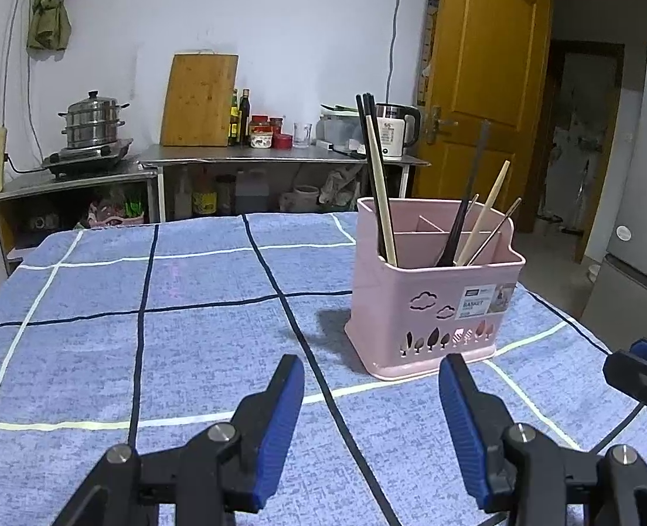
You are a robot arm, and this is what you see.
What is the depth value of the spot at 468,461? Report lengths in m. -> ~0.07 metres
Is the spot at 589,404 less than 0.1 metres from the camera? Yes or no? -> no
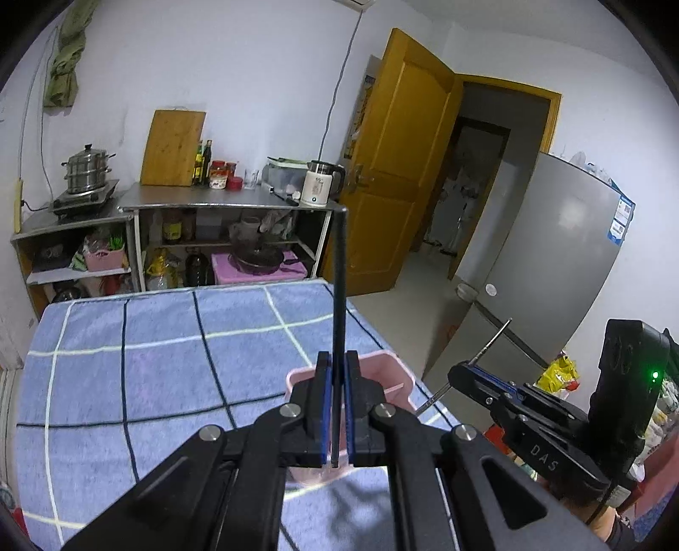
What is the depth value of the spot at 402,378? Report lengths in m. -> ~0.31 metres
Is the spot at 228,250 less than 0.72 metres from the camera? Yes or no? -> no
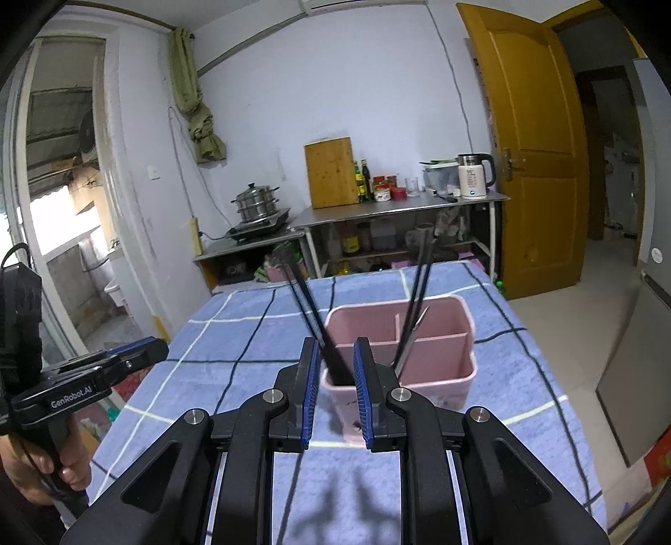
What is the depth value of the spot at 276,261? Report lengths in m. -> ~1.42 metres
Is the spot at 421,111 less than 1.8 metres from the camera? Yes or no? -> yes
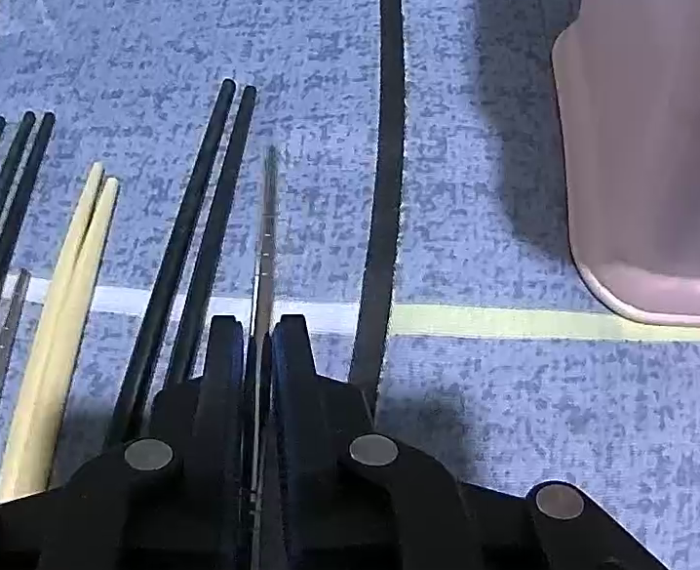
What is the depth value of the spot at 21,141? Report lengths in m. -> ~0.16 metres
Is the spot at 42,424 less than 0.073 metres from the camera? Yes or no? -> no
